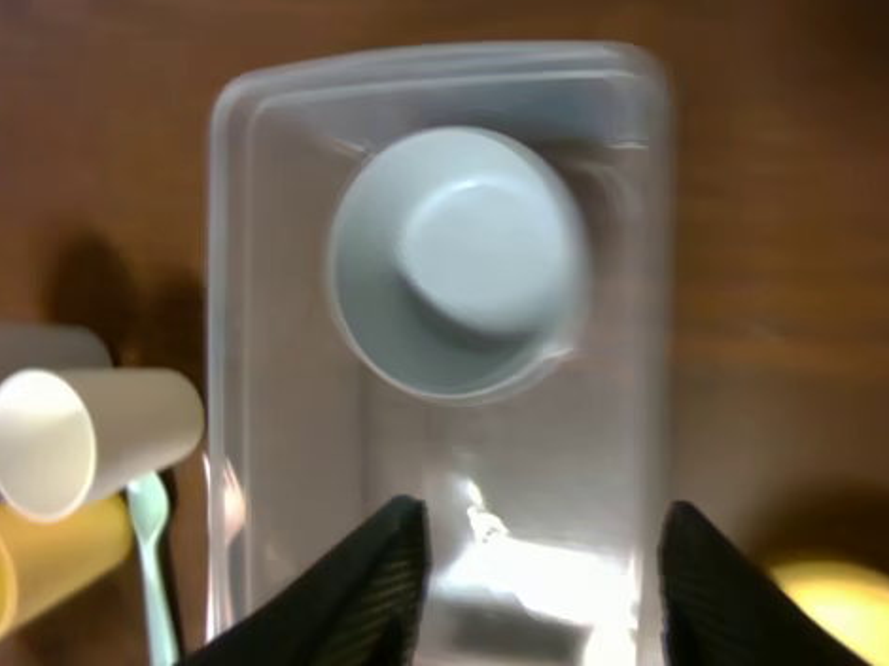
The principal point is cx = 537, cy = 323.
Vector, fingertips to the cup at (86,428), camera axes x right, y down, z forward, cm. (-25.3, 2.4, 24.6)
